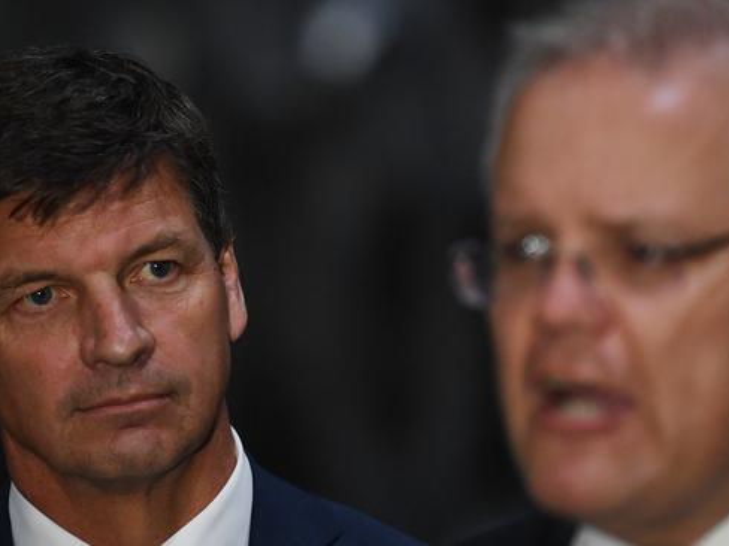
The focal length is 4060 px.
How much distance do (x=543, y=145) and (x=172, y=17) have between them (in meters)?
12.1

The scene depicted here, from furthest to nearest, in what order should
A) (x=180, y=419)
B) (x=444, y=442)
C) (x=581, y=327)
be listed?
(x=444, y=442)
(x=180, y=419)
(x=581, y=327)

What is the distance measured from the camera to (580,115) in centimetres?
552

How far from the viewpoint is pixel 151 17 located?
1749cm

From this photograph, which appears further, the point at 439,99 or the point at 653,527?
the point at 439,99

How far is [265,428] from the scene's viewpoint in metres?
17.2

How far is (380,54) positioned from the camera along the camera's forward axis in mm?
17766

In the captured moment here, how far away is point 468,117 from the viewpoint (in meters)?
17.5

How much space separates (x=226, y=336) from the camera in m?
8.14

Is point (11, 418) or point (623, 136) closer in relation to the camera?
point (623, 136)

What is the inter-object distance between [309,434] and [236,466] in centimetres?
916

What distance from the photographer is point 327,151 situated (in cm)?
1753

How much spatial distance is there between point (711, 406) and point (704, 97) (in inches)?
16.4

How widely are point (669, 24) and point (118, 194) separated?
2.57 meters

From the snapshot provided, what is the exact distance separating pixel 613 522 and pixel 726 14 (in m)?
0.72

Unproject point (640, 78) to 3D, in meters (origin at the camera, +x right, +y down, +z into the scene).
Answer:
(0.37, -0.26, 5.49)

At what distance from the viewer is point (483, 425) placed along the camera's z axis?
1773 centimetres

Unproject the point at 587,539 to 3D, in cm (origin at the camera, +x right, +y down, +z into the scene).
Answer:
(33, 39, 599)

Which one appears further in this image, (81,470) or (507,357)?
(81,470)

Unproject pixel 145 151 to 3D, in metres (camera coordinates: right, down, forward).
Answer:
(-0.44, -0.24, 8.08)

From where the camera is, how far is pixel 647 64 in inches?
217

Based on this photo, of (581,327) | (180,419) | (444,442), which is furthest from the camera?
(444,442)

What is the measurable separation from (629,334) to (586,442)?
15 centimetres
